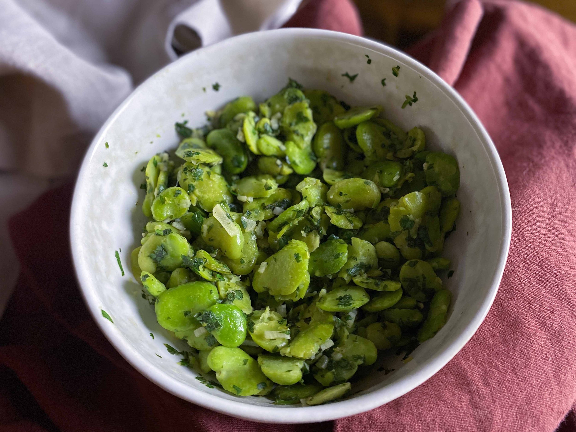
Q: What's the 3D distance the bowl rim at (x=329, y=408) to the green fava bean at (x=153, y=180)? Answer in cm.
A: 11.5
Q: Distance of the fava bean at (x=236, y=371) from the lens? Answer in cm.
A: 23.0
Q: From where the camera sits, does the green fava bean at (x=153, y=180) lie nearer than the bowl rim?
A: no
Q: please estimate depth for pixel (x=64, y=320)
Answer in cm.
A: 30.1
